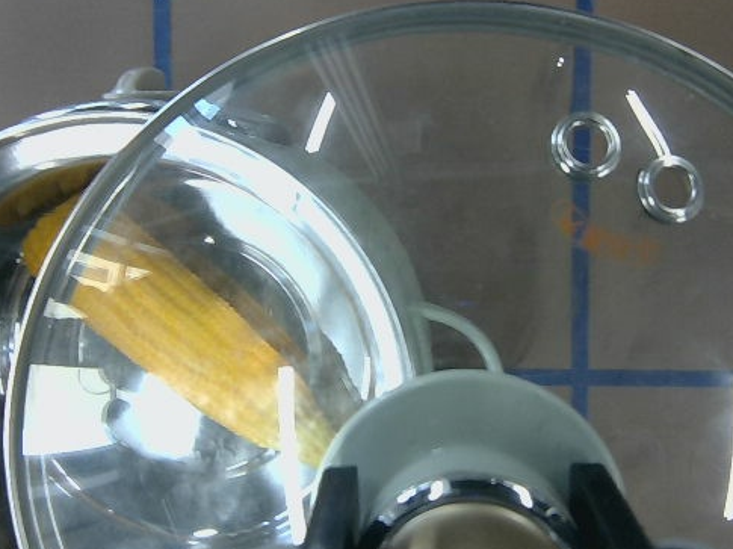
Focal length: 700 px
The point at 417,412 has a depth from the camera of 0.157 m.
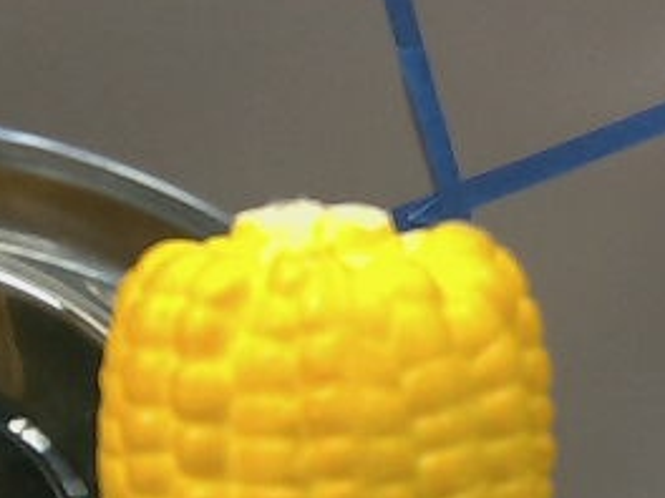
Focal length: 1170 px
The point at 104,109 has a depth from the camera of 0.328 m.
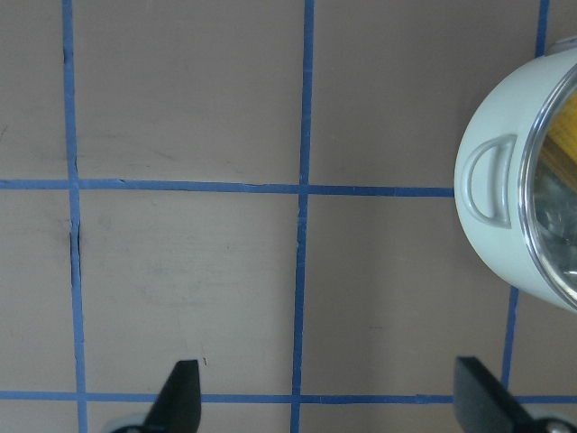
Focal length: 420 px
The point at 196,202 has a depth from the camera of 0.441 m.
